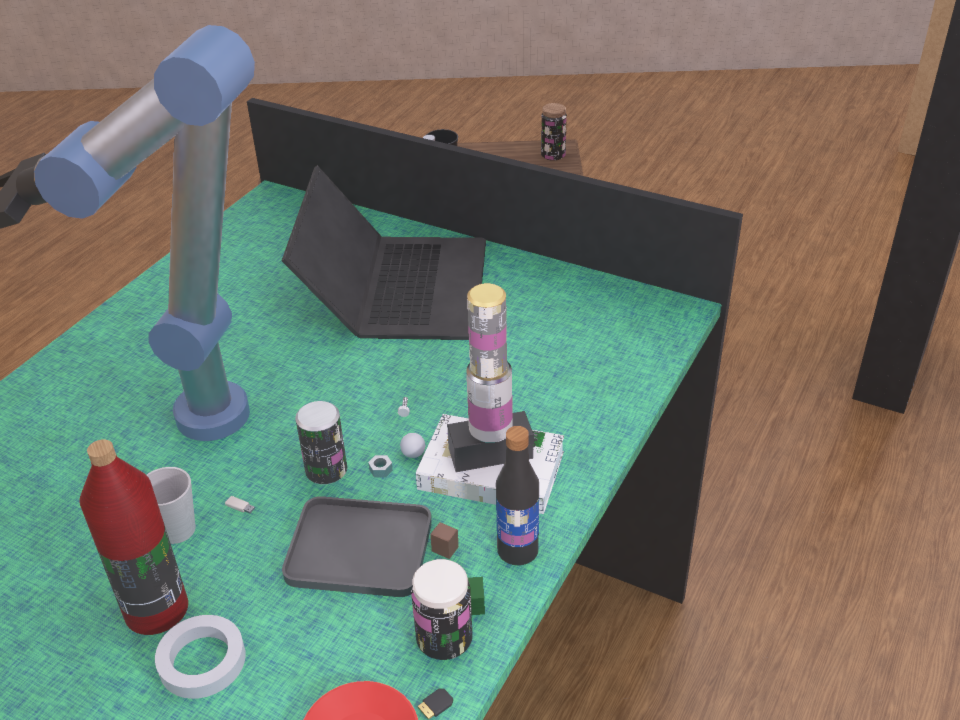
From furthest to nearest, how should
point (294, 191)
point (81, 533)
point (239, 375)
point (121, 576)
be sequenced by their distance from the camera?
point (294, 191) > point (239, 375) > point (81, 533) > point (121, 576)

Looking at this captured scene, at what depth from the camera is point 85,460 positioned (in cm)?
172.2

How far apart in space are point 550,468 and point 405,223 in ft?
2.636

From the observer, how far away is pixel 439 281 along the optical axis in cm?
205.7

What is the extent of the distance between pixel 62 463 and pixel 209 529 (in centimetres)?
30.2

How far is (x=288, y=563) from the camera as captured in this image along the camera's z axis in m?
1.539

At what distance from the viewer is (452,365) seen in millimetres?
1881

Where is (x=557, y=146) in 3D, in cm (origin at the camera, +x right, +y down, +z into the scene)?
(20.6, -56.6, 284.5)

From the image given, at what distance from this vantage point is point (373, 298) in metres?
2.021

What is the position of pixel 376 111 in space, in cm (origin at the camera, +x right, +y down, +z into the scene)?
(-44.2, -106.2, 458.6)

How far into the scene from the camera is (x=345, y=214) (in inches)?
82.51

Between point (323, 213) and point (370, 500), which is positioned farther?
point (323, 213)

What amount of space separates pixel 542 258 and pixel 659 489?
60.7 centimetres

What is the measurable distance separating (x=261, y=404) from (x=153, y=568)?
472 millimetres

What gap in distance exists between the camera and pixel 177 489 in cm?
159.1

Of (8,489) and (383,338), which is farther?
(383,338)

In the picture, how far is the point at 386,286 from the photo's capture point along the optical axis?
6.718 ft

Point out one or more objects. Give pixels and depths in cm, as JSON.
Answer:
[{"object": "plug", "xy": [239, 505], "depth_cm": 162.7}]
